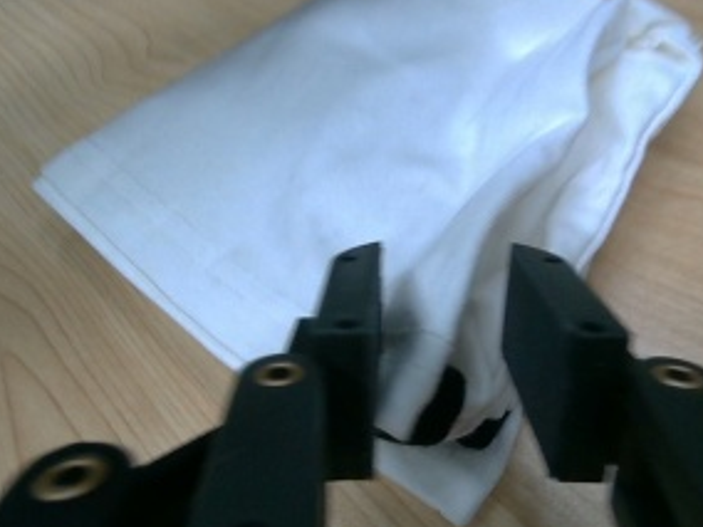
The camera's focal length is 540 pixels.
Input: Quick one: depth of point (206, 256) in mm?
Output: approx. 164 millimeters
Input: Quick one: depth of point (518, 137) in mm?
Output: approx. 137 millimeters
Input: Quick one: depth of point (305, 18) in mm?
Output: approx. 201 millimeters
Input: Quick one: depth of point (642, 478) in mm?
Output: approx. 63 millimeters
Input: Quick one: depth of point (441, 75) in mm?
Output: approx. 167 millimeters
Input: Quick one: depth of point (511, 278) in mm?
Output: approx. 95 millimeters
